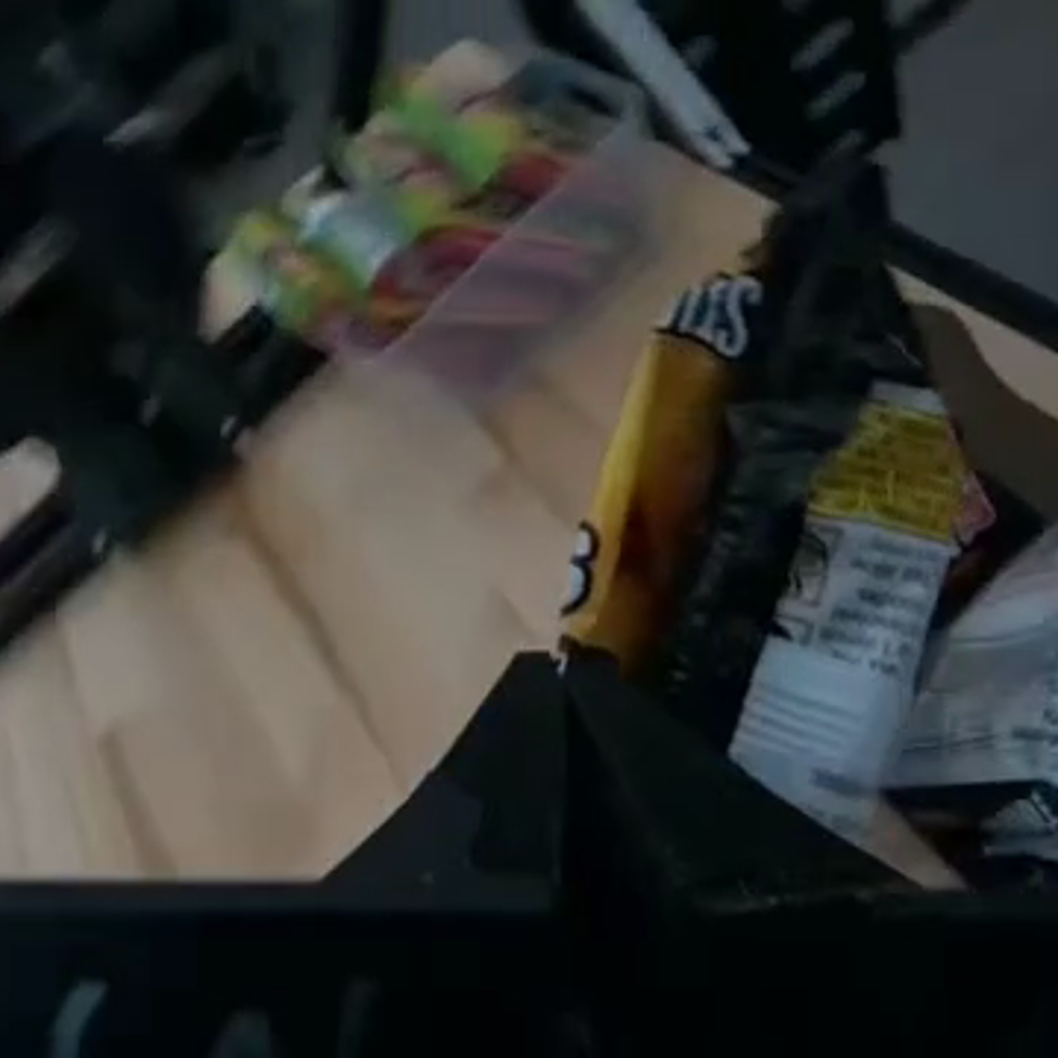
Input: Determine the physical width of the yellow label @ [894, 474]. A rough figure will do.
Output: For the yellow label @ [894, 474], the width is 2 cm.
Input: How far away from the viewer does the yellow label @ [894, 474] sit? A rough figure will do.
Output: The yellow label @ [894, 474] sits 14 cm from the camera.
